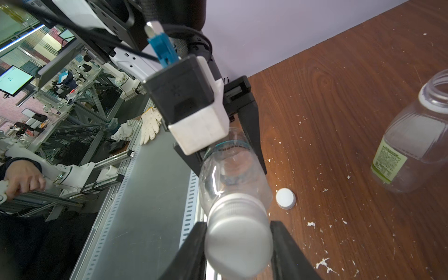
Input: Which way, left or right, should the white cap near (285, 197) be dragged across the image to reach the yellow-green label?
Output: right
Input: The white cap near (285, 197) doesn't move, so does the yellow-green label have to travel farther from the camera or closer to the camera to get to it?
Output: farther
